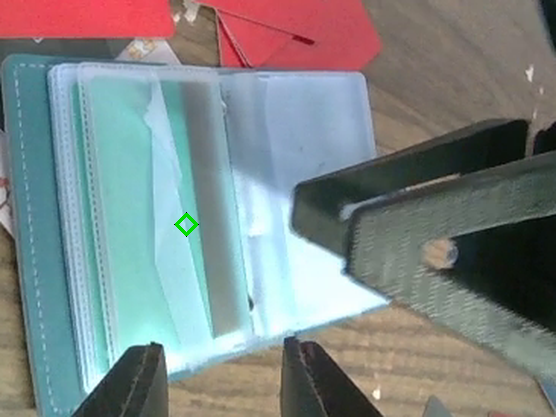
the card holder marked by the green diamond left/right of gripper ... left
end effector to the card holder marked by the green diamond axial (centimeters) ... 9.5
